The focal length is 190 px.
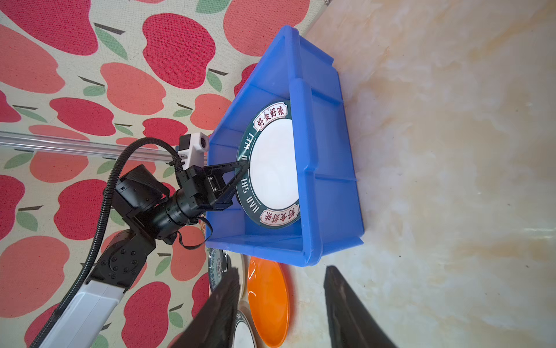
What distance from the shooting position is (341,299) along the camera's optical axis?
71mm

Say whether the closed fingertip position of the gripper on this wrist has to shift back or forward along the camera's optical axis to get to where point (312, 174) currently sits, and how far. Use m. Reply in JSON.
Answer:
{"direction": "forward", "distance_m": 0.085}

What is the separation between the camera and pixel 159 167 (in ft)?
2.661

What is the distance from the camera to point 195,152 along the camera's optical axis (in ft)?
1.193

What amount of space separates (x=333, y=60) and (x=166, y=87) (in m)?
0.442

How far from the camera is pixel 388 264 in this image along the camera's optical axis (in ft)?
0.661

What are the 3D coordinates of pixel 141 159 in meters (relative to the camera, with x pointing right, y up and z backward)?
(-0.557, 0.024, -0.774)

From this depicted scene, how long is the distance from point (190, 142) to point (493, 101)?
393 millimetres

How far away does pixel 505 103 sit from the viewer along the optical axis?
0.467ft

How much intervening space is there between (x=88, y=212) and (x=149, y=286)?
0.308 meters

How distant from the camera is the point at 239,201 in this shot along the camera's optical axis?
348 mm

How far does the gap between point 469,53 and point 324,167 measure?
14.8 cm

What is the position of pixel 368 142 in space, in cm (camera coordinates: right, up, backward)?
(10.5, 2.7, -23.2)

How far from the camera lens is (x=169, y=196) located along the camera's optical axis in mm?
360

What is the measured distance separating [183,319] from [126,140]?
2.093 feet

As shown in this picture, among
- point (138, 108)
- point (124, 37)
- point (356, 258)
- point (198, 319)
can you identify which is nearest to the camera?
point (198, 319)

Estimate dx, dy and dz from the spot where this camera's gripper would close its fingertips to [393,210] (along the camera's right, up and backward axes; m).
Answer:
(0.118, 0.007, -0.108)

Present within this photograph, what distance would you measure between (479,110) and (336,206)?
0.447ft

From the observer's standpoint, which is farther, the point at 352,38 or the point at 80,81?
the point at 80,81

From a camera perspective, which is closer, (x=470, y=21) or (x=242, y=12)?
(x=470, y=21)

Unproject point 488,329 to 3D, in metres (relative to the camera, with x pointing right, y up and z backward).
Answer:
(0.149, -0.110, -0.140)

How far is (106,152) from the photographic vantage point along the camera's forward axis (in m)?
0.708

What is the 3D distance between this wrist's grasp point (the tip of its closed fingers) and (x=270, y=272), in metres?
0.307

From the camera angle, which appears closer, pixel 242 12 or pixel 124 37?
pixel 242 12

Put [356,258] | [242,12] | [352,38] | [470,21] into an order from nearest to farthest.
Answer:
[470,21], [356,258], [352,38], [242,12]

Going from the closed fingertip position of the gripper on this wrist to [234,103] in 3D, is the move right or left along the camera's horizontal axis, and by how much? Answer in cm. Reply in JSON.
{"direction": "left", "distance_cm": 8.1}

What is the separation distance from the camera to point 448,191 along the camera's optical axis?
0.543 feet
